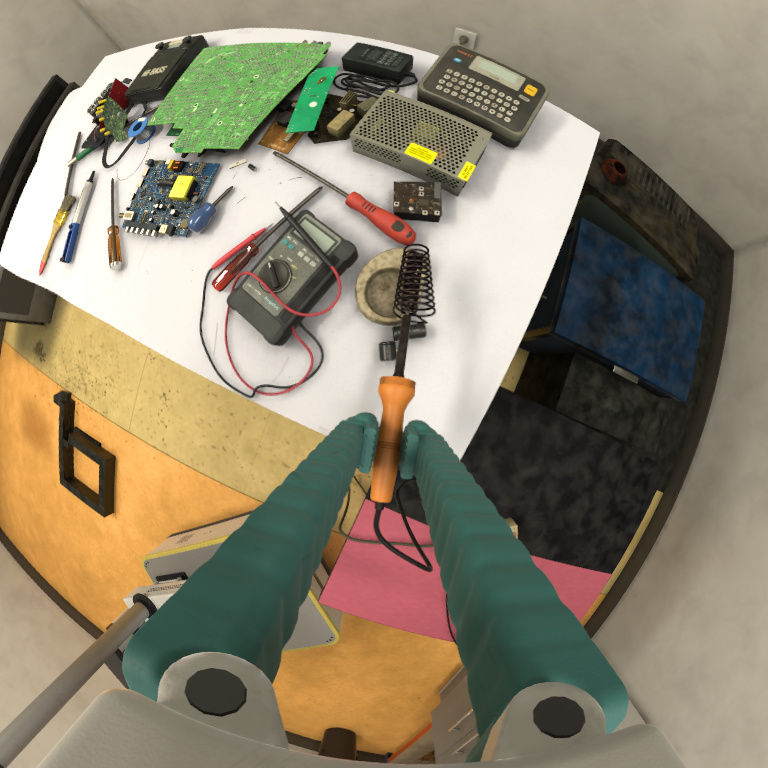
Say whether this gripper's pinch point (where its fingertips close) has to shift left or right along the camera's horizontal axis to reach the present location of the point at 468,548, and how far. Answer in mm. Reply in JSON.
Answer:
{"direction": "right", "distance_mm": 24}

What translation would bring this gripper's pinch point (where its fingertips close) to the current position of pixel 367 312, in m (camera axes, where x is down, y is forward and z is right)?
(-0.137, 0.096, -0.024)

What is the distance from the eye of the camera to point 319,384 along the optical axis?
0.416 metres

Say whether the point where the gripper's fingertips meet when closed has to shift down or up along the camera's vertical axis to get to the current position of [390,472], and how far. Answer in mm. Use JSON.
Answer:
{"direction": "down", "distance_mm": 23}

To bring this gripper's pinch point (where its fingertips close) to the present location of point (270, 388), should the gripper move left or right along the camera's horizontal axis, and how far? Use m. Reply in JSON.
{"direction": "left", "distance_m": 0.148}

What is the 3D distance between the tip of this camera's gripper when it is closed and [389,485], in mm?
36

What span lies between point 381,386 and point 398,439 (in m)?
0.049

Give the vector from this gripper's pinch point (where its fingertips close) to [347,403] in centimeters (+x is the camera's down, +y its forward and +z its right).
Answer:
(-2.9, 11.9, -4.9)

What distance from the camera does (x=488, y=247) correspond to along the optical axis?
0.403 m

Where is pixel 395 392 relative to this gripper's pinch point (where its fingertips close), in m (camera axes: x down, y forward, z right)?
(-0.046, -0.002, 0.006)

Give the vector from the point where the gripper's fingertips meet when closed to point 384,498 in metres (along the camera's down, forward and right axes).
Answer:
(0.046, -0.012, -0.004)

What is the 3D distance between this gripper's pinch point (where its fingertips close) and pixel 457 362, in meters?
0.163

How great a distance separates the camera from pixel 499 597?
74 mm

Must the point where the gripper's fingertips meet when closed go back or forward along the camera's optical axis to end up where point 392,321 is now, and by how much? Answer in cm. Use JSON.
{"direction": "forward", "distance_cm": 9.6}

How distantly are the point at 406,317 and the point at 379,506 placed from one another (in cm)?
17.6

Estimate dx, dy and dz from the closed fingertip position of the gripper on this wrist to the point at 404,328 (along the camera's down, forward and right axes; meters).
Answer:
(-0.105, 0.021, 0.015)

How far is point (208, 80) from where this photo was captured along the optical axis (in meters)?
0.358

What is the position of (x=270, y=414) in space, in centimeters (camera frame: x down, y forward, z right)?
(10.9, 118.0, -40.7)

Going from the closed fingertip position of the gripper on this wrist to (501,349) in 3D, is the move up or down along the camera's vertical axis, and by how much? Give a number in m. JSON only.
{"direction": "up", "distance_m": 0.096}

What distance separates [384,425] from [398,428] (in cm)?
1.3
